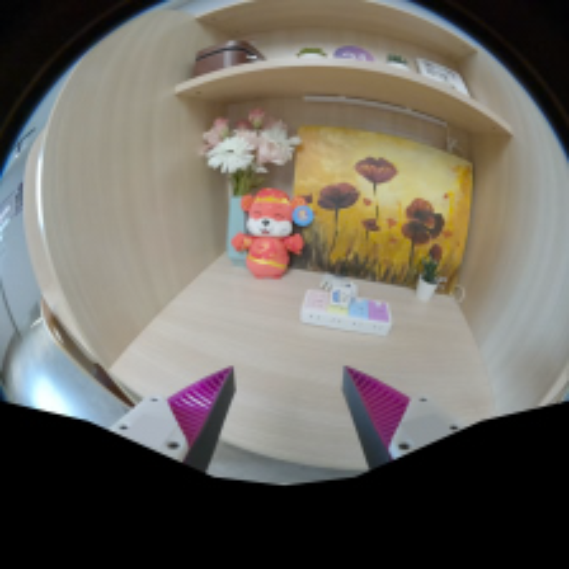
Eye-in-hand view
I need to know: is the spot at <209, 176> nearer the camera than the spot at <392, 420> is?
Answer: No.
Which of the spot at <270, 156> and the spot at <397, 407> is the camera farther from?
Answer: The spot at <270, 156>.
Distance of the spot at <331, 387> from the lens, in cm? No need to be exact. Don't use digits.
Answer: Thirty-two centimetres.
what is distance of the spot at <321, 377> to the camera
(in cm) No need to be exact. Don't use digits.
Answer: Thirty-three centimetres.
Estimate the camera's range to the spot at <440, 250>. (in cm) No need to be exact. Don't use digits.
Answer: Forty-eight centimetres.
